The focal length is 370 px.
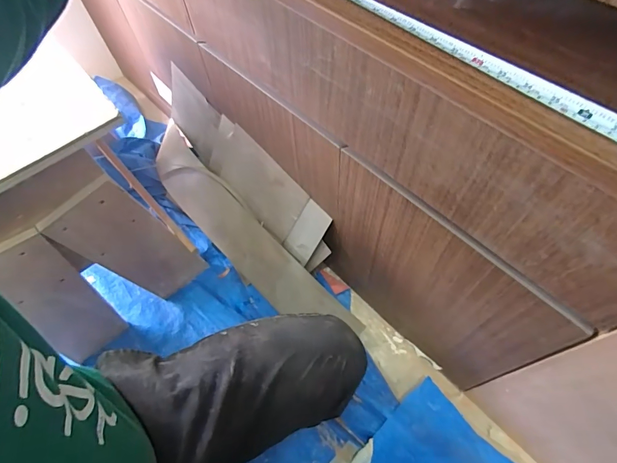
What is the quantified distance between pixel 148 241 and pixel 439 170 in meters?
0.616

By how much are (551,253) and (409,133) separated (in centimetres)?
19.5

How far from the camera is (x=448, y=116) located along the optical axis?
36.6cm

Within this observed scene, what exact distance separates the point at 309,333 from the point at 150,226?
40.2cm

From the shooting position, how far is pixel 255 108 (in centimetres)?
71.5

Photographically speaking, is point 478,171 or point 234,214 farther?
point 234,214

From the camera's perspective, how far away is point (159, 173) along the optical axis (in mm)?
1032

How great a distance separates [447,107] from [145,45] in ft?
2.926

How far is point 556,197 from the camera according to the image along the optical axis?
331mm

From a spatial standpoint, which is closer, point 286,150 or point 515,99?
point 515,99

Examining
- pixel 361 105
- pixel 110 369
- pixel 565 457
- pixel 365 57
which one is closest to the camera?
pixel 365 57

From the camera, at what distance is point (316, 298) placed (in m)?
0.833

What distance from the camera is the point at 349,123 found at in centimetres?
50.1

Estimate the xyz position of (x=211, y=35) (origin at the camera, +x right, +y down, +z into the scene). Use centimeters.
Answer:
(-17.3, -34.8, 66.1)

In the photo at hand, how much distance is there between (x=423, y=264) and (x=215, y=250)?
590 millimetres

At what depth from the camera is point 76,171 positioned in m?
0.598

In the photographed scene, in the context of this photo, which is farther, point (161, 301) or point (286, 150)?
point (161, 301)

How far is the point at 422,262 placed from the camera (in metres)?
0.591

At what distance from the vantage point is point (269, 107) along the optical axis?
0.662 meters

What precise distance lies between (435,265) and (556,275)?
0.614ft

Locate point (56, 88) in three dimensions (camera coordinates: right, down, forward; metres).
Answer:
(-0.392, -0.222, 0.576)

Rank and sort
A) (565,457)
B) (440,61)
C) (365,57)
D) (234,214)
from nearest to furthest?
(440,61) < (365,57) < (565,457) < (234,214)

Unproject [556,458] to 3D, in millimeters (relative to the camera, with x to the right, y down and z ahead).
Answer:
(447, 410, 669)
